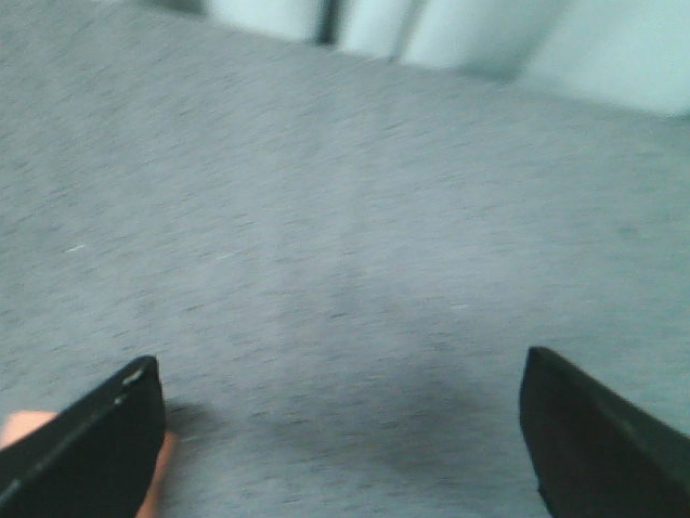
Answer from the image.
### What's the range from the camera to point [421, 406] in mm?
314 millimeters

### Tell which is farther away: point [555, 460] or point [220, 196].
point [220, 196]

### distance camera point [515, 287]
Answer in mm.
355 millimeters

